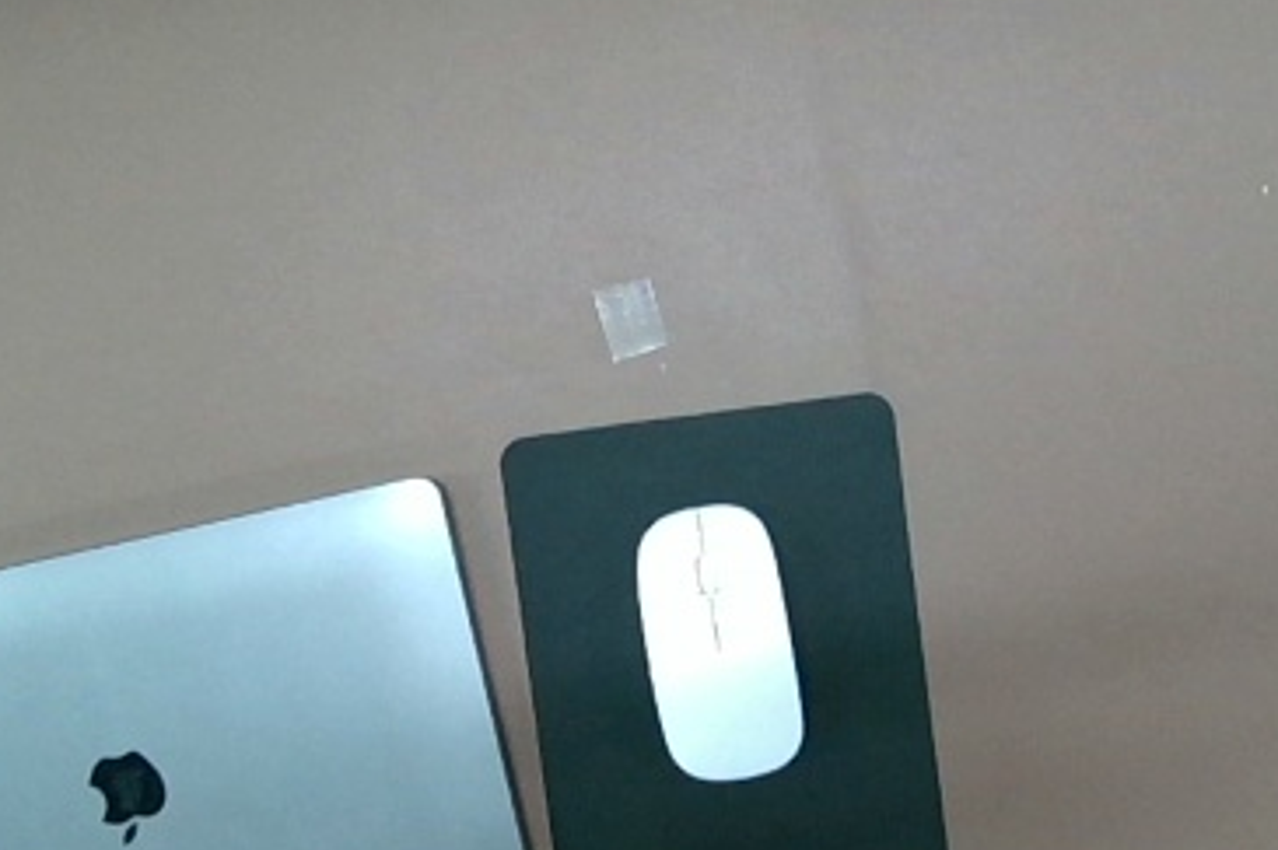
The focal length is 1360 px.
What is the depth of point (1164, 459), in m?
0.560
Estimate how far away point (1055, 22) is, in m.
0.552
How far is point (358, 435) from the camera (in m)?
0.562
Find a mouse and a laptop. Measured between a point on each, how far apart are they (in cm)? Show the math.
Mouse: at (726, 645), depth ~ 54.5 cm
Laptop: at (145, 785), depth ~ 55.7 cm
Offset across the image ~ 24.7 cm
Depth offset = 55.7 - 54.5 = 1.2 cm
Total distance = sqrt(offset across the image**2 + depth offset**2) = sqrt(24.7**2 + 1.2**2) = 24.7 cm
